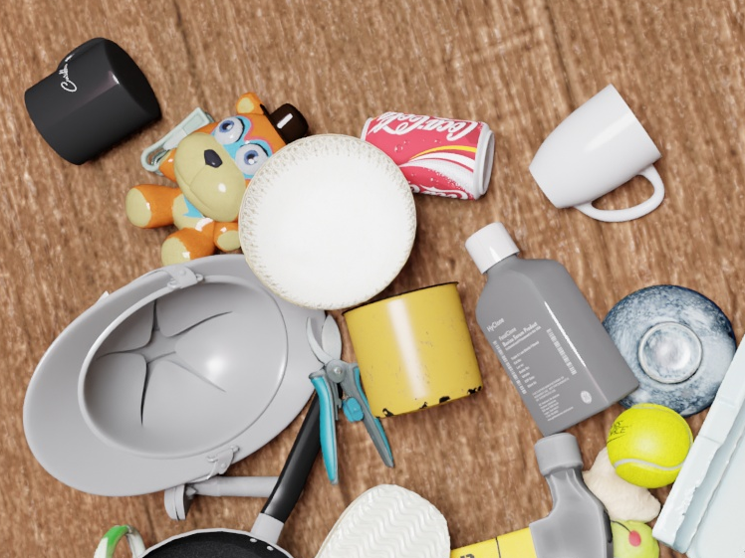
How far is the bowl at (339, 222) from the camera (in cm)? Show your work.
Edges: (238, 222), (417, 222)
Real size ≈ 14.7 cm
Apparent size = 417 - 238 = 179 px
Focal length ≈ 910 px
Distance = focal length · real size / apparent size = 910 · 14.7 / 179 = 74.7 cm
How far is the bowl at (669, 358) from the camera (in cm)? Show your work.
Edges: (605, 329), (733, 329)
Real size ≈ 10.3 cm
Apparent size = 733 - 605 = 128 px
Distance = focal length · real size / apparent size = 910 · 10.3 / 128 = 73.2 cm
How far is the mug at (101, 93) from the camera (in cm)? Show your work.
Edges: (38, 131), (141, 69)
Real size ≈ 11.0 cm
Apparent size = √((141 - 38)² + (131 - 69)²) = 120 px
Distance = focal length · real size / apparent size = 910 · 11.0 / 120 = 83.4 cm
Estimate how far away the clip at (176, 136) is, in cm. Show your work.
Edges: (203, 110), (145, 169)
Real size ≈ 7.6 cm
Apparent size = √((203 - 145)² + (169 - 110)²) = 83 px
Distance = focal length · real size / apparent size = 910 · 7.6 / 83 = 83.3 cm
